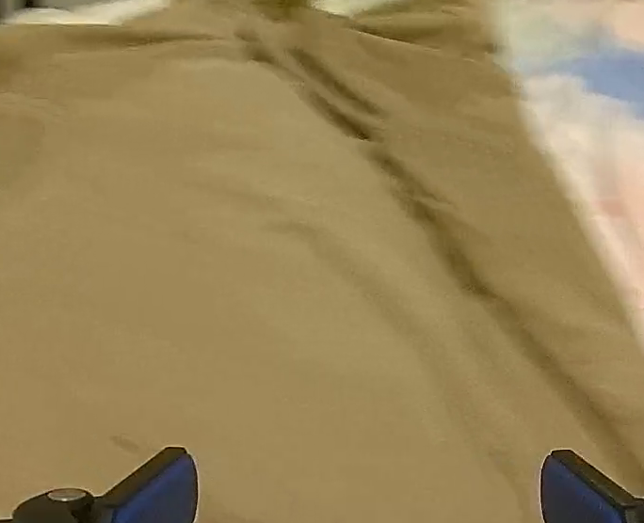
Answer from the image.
1. Is the camera more than 80 centimeters away from point (641, 240)? Reply YES or NO.
NO.
2. From the camera, how far is point (366, 278)? Reply in plain English.
Judging by eye, point (366, 278) is 30.4 centimeters from the camera.
3. How far is point (522, 258) from where the picture was taken? Reply in plain English.
Point (522, 258) is at a depth of 32.6 centimeters.
4. Tell me the distance from the viewpoint to point (549, 336). Reply in plain English.
From the lens, point (549, 336) is about 28.1 centimeters away.
5. What distance is point (405, 0) from the camera at? Reply in plain English.
Point (405, 0) lies at roughly 54.8 centimeters from the camera.
6. Of point (79, 1) and point (606, 146), which one is farther from the camera? Reply in plain English.
From the camera's viewpoint, the farther of point (606, 146) and point (79, 1) is point (79, 1).
7. Next, the distance between point (641, 240) and point (405, 0). Reply in plain English.
Taking depth into account, point (641, 240) and point (405, 0) are 29.5 centimeters apart.
8. Taking depth into account, what's the distance between point (366, 278) and point (606, 146)? Reply in plain English.
As the crow flies, point (366, 278) to point (606, 146) is 23.8 centimeters.
